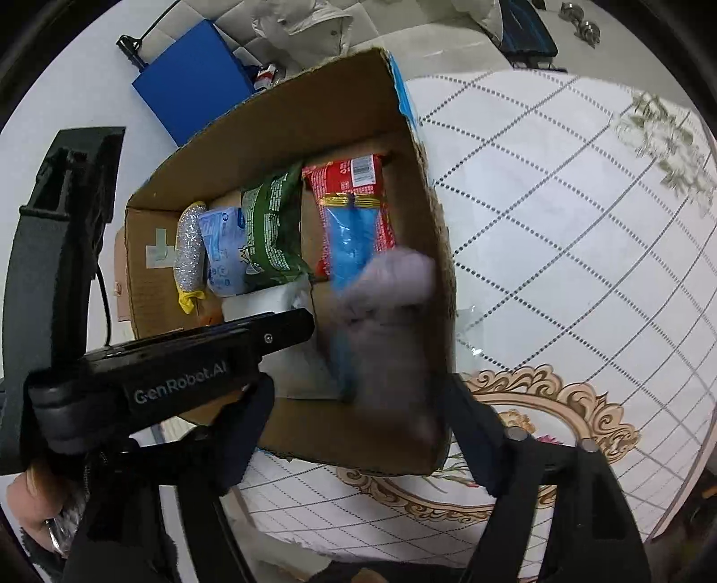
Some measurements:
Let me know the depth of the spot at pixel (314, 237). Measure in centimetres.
25.3 centimetres
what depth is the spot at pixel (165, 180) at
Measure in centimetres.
21.7 centimetres
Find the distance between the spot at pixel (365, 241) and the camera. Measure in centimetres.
19.3 centimetres
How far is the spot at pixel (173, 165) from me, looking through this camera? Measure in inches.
7.7 inches
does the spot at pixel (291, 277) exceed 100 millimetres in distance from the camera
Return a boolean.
True
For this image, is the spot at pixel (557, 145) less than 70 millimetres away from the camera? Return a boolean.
False
